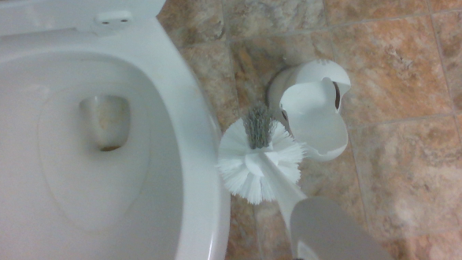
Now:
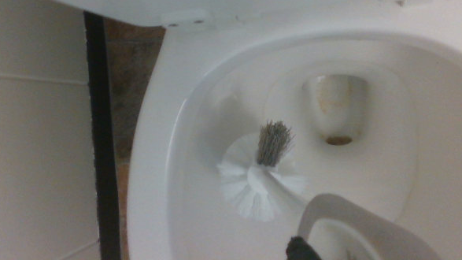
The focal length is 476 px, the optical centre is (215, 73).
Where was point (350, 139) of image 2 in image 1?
[119, 146]
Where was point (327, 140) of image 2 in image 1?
[102, 149]
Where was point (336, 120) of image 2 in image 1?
[112, 134]
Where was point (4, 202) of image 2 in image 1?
out of view
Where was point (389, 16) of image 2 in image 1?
[91, 42]
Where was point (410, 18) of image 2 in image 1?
[104, 44]
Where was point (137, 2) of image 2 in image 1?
out of view
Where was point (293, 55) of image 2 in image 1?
[58, 77]
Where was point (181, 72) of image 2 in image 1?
out of view
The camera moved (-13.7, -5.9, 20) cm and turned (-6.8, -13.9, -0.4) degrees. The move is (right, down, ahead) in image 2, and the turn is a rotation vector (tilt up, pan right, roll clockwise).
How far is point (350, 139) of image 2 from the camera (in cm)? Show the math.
Match in image 1: (119, 146)
Lens distortion: small
Without the rotation = (119, 146) rotated by (6.8, 13.9, 0.4) degrees = (236, 88)
Disparity in x = 236 - 350 = -114 px
Pixels from centre = 236 - 215 = 21 px
Depth = (focal length * move right - pixels from centre * move ahead) / disparity = (476 * (-13.7) - 21 * 20) / (-114) = (-6521.2 - 420) / (-114) = -6941.2 / (-114) = 60.9 cm
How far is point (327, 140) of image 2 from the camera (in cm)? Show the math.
Match in image 1: (102, 149)
Lens distortion: small
Without the rotation = (102, 149) rotated by (6.8, 13.9, 0.4) degrees = (220, 90)
Disparity in x = 220 - 327 = -107 px
Pixels from centre = 220 - 215 = 5 px
Depth = (focal length * move right - pixels from centre * move ahead) / disparity = (476 * (-13.7) - 5 * 20) / (-107) = (-6521.2 - 100) / (-107) = -6621.2 / (-107) = 61.9 cm
